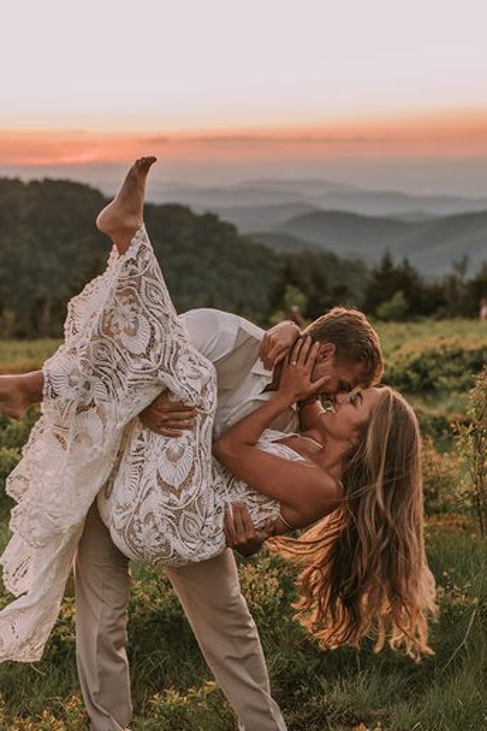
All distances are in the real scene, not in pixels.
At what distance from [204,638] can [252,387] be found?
119cm

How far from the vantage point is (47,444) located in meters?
3.88

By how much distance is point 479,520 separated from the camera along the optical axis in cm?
674

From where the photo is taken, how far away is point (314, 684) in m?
5.02

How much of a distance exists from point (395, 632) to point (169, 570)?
4.28 feet

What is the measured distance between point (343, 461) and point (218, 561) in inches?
28.2

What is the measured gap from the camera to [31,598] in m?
4.03

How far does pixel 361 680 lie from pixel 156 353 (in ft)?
8.00

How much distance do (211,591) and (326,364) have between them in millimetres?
1106

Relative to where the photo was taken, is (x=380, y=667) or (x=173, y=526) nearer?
(x=173, y=526)

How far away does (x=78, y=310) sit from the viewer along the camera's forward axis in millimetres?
3670

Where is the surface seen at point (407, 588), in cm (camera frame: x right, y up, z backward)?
(78, -107, -438)

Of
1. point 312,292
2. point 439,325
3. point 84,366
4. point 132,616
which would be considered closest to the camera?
point 84,366

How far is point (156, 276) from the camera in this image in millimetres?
3510

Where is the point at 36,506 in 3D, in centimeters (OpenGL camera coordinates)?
(-87, -59, -384)

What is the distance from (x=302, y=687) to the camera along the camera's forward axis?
194 inches

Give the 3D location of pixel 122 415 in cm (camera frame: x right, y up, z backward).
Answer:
(-48, -20, -360)

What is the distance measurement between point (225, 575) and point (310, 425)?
0.77 m

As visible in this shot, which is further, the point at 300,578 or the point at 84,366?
the point at 300,578

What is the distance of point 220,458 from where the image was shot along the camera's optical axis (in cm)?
382

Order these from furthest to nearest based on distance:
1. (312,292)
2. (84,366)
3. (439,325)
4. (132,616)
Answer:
(312,292) → (439,325) → (132,616) → (84,366)

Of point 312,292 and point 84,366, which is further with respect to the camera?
point 312,292

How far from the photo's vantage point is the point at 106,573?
3.90 meters
